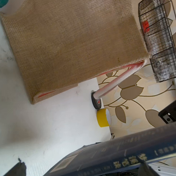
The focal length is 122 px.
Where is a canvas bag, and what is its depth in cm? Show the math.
Position in the image: (74, 48)
Endpoints: (14, 54), (132, 11)
Apparent span = sqrt((132 - 14)^2 + (54 - 11)^2) = 126 px
Physical span ≈ 23.9 cm
Distance from the camera = focal length * physical span / apparent span = 122 * 23.9 / 126 = 23.1 cm
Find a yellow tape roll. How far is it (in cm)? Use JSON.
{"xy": [104, 117], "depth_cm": 59.1}
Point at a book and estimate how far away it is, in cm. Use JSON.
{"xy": [135, 152], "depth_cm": 9.5}
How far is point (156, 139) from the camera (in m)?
0.095
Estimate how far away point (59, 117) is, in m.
0.354
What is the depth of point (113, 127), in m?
0.813
